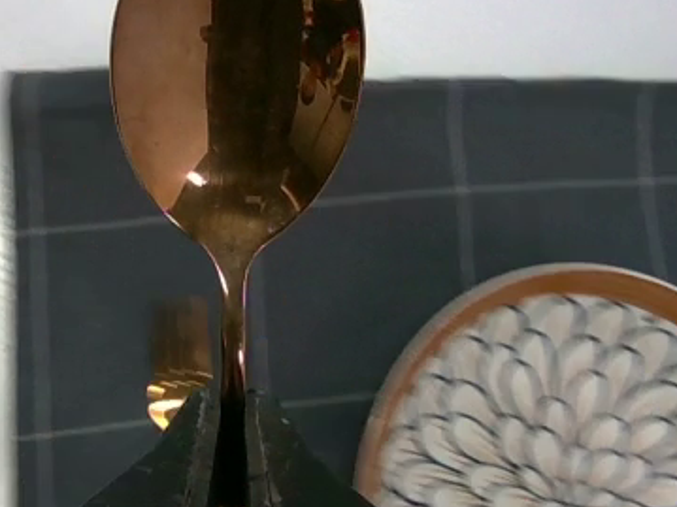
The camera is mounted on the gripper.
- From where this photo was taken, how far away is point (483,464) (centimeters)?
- 33.3 cm
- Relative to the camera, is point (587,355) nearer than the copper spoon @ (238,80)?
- no
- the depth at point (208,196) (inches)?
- 4.9 in
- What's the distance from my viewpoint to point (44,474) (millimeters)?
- 293 mm
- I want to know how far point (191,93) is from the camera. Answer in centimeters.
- 11.9 cm
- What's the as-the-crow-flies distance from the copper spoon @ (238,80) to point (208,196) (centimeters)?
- 2.0 cm
